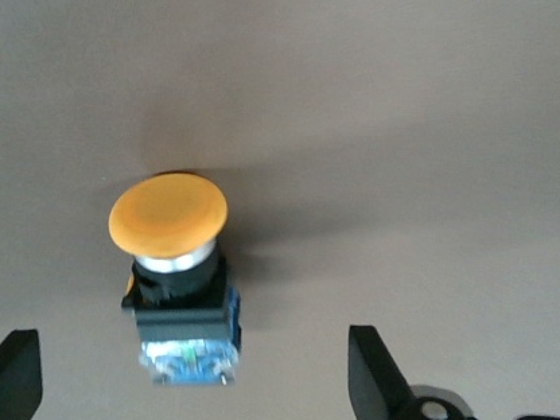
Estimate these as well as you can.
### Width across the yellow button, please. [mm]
~39mm.

